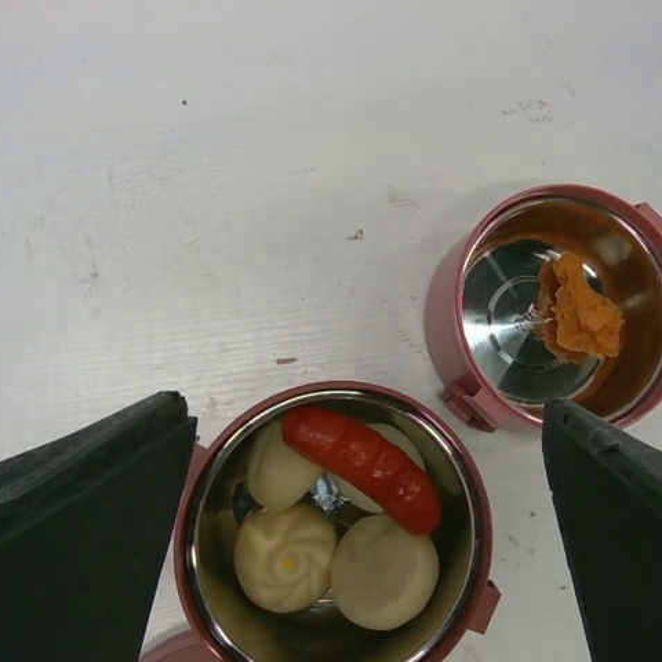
**Question:** Is the red sausage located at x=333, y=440 less than 1 cm wide from edge to edge? Yes or no?
**Answer:** No.

**Question:** To be centred horizontally in the shot, must the bowl located at x=495, y=350 move to the right or to the left?
**Answer:** Left.

**Question:** Taking the bowl located at x=495, y=350 as the fixed target, in which direction, right or left, must the red sausage travel within the frame?
**Answer:** Right.

